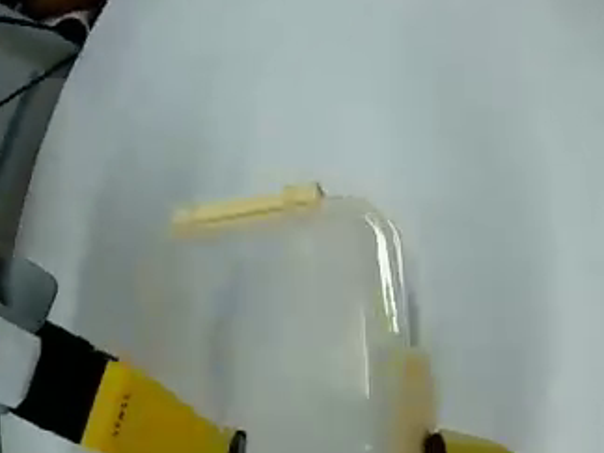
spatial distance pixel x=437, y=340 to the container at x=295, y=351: 7.2 centimetres
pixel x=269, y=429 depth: 18.7 centimetres
